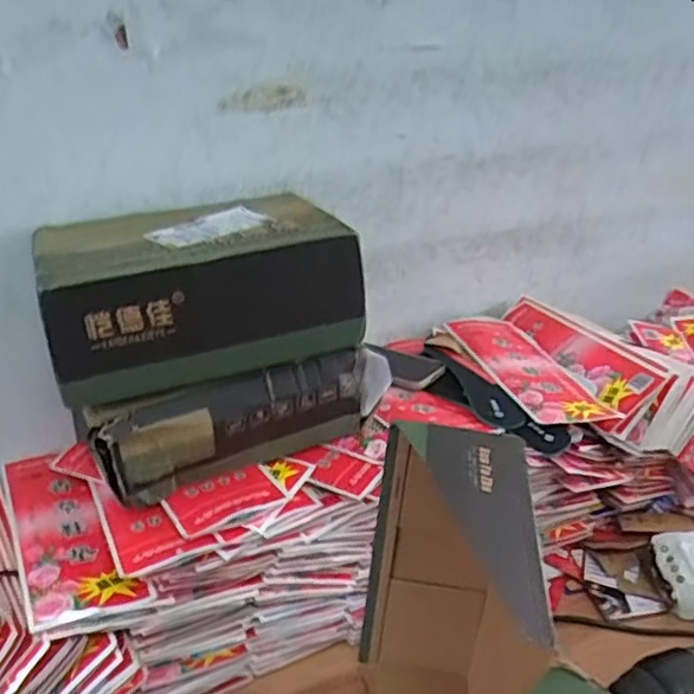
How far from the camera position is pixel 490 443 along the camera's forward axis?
2.158ft

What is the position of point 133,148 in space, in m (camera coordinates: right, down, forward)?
(-0.251, -0.233, 0.849)

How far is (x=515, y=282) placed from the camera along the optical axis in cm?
118.5

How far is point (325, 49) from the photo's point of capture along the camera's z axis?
921mm

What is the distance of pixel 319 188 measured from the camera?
39.91 inches

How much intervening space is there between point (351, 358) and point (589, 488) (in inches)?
14.73

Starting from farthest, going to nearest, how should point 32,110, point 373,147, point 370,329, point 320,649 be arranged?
point 370,329 > point 373,147 > point 320,649 > point 32,110

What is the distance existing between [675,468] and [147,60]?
87.1 centimetres

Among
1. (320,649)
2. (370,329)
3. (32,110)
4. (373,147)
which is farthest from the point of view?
(370,329)

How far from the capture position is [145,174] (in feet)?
2.836

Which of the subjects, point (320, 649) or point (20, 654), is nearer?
point (20, 654)

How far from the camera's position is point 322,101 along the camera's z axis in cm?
93.8

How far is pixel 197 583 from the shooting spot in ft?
2.432

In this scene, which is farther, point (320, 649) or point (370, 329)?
point (370, 329)

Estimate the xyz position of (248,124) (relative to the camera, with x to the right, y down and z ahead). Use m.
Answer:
(-0.122, -0.273, 0.890)

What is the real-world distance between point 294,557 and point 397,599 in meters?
0.121

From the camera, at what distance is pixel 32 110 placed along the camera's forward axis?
0.779m

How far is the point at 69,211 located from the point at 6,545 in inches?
14.87

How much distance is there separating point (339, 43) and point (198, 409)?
0.508 m

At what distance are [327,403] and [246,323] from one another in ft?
0.470

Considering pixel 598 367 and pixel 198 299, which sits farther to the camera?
pixel 598 367

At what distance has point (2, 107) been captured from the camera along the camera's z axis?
0.762 metres

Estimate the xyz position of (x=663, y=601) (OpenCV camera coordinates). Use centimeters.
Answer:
(40.6, 32.6, 92.7)
